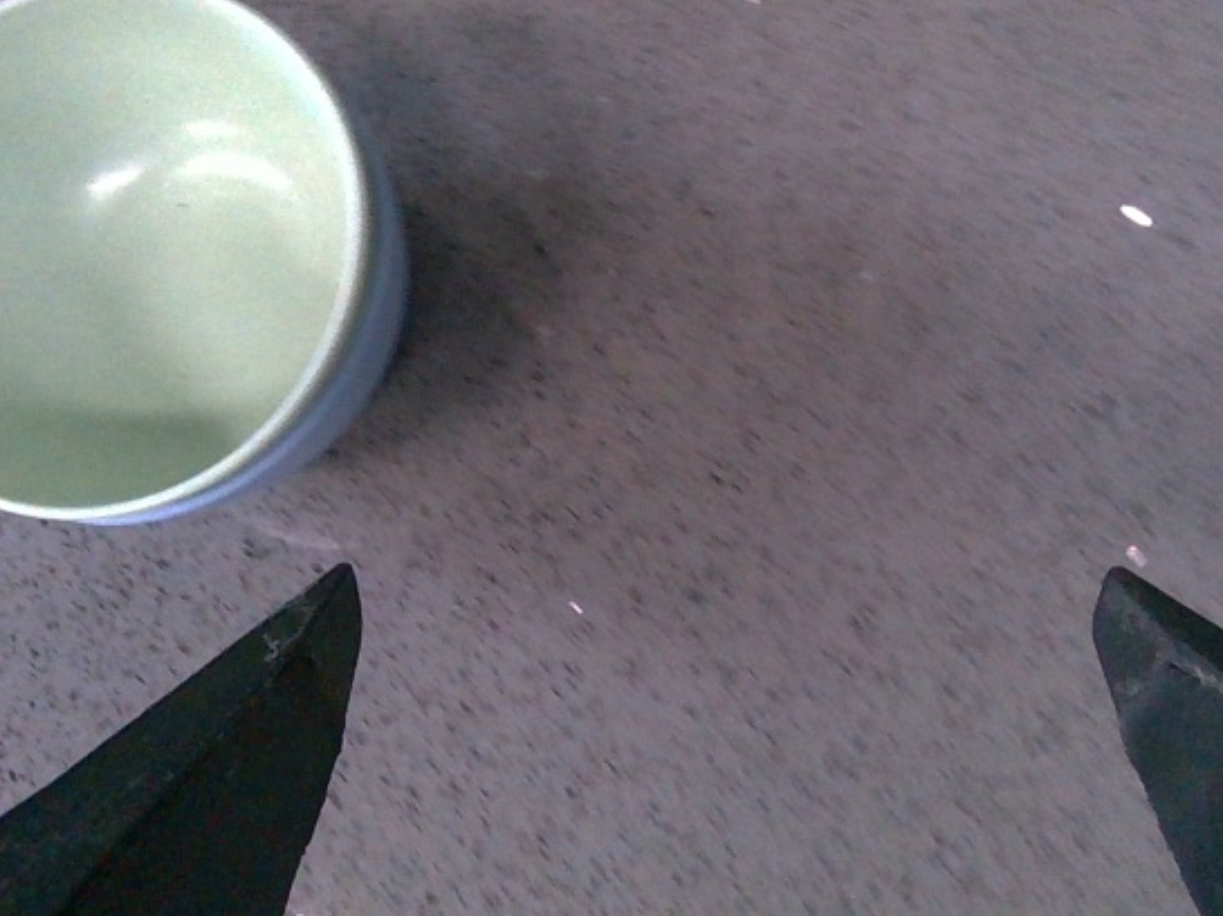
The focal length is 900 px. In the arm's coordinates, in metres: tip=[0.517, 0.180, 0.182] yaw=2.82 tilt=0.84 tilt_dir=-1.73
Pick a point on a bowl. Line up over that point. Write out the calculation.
Bowl: at (164, 243)
Where the gripper would land: (753, 636)
Offset right in the picture ≈ -0.180 m
Offset up in the picture ≈ 0.115 m
Picture right, in the arm's axes = (cos(yaw), sin(yaw)) = (cos(2.82), sin(2.82)) = (-0.949, 0.316)
Picture up, in the arm's axes = (-sin(yaw), cos(yaw)) = (-0.316, -0.949)
Move = offset right × picture right + offset up × picture up = -0.180 × (-0.949, 0.316) + 0.115 × (-0.316, -0.949) = (0.134, -0.166) m
Goal = tip + move = (0.517, 0.180) + (0.134, -0.166) = (0.651, 0.014) m
Length of the move = √(0.134² + (-0.166)²) = 0.213 m
Lined up to begin with (within 0.02 m)? 0.213 ≥ 0.02, so no
